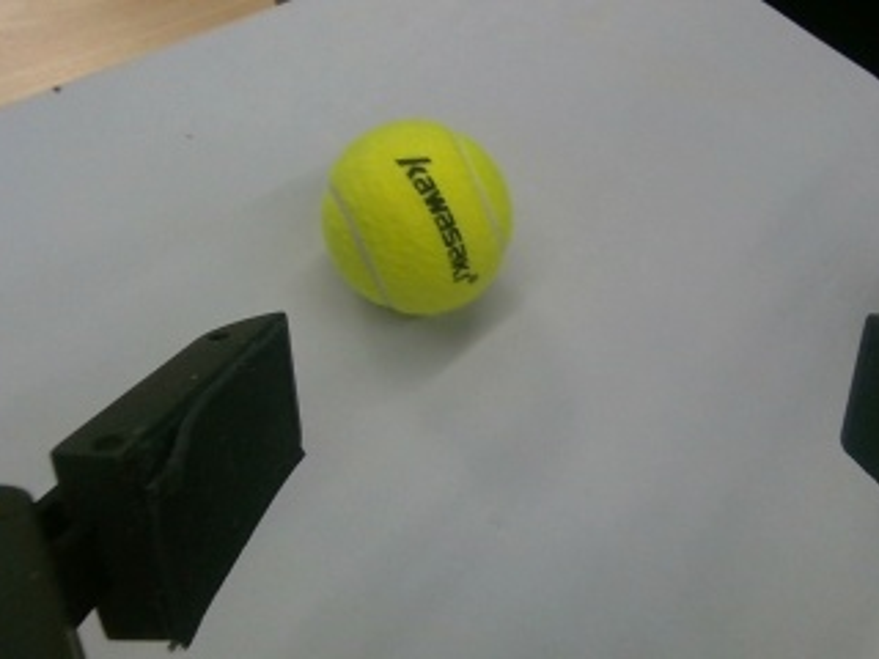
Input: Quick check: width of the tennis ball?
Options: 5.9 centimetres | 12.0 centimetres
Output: 5.9 centimetres
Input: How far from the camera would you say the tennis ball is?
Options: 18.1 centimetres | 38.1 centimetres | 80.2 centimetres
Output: 18.1 centimetres
